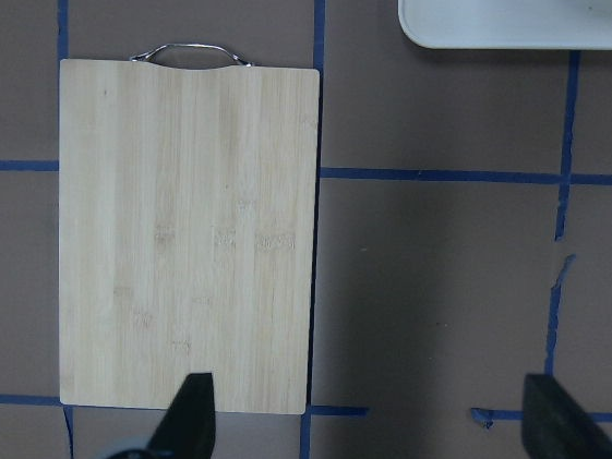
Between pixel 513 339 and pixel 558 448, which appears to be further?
pixel 513 339

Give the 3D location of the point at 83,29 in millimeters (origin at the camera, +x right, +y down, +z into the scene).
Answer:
(-204, -183, 470)

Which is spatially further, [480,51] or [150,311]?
[150,311]

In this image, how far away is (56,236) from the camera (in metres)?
0.499

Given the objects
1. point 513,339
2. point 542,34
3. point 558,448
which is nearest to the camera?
point 558,448

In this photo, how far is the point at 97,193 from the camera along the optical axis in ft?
1.587

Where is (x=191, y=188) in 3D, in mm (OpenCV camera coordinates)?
(-106, -39, 479)

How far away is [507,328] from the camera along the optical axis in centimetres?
49.5

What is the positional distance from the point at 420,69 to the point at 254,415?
14.62 inches

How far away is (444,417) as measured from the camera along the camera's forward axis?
0.511m

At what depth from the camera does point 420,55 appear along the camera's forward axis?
1.505ft

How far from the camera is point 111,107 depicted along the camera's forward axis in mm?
473

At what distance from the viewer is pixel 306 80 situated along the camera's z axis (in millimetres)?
462

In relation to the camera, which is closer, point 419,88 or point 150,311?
point 419,88

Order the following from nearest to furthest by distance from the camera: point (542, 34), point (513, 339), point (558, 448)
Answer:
point (558, 448), point (542, 34), point (513, 339)

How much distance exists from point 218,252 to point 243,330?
80 millimetres

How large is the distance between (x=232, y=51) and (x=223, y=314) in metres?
0.246

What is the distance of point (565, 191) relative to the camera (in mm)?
469

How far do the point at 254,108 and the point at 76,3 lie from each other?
188mm

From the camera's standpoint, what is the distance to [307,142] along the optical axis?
1.540 ft

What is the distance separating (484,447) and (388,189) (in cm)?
28.0

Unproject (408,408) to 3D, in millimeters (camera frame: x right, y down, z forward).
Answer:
(103, 179, 512)

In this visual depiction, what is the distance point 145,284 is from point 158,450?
0.403m
